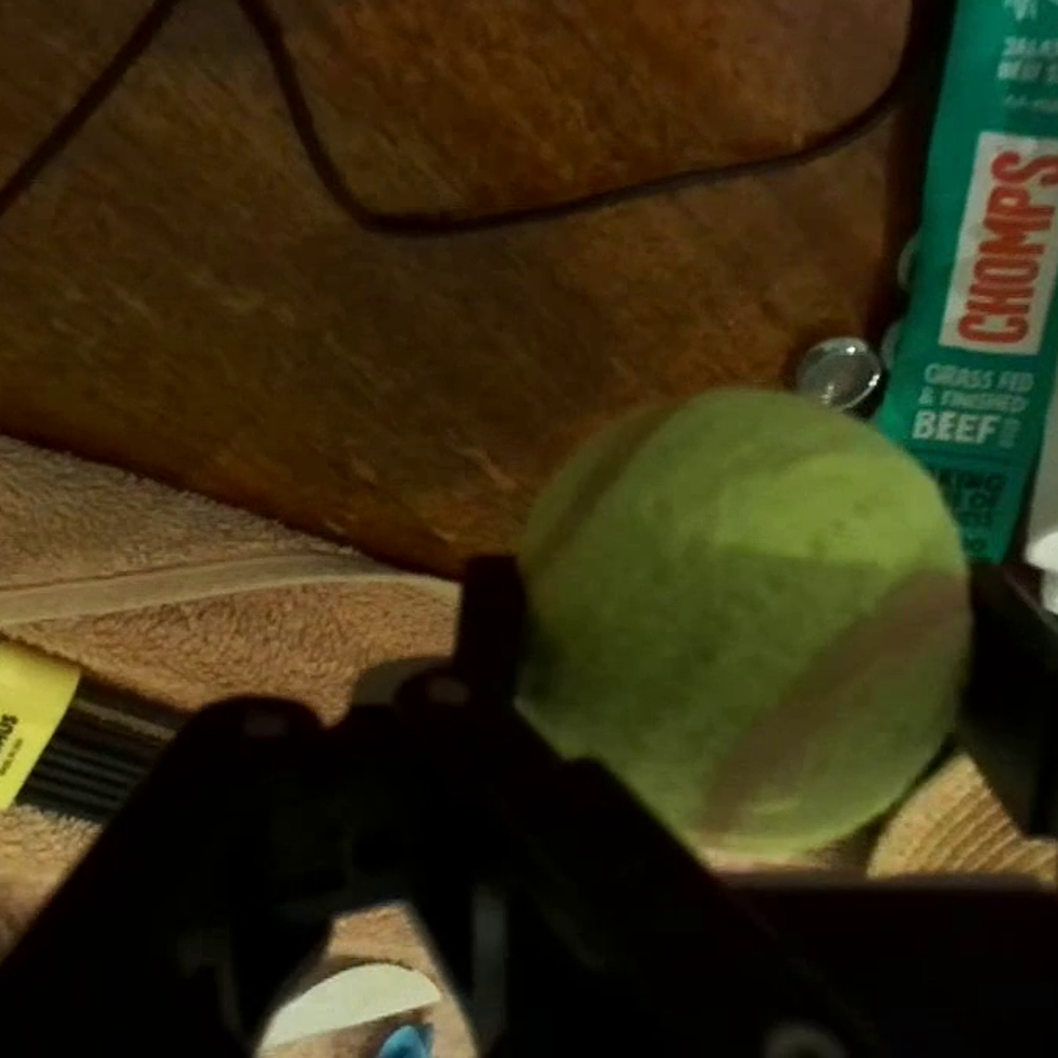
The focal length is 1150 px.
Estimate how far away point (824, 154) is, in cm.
23.4
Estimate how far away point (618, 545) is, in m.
0.142
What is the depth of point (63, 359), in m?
0.255
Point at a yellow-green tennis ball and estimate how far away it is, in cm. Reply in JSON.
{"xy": [742, 546], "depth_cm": 13.7}
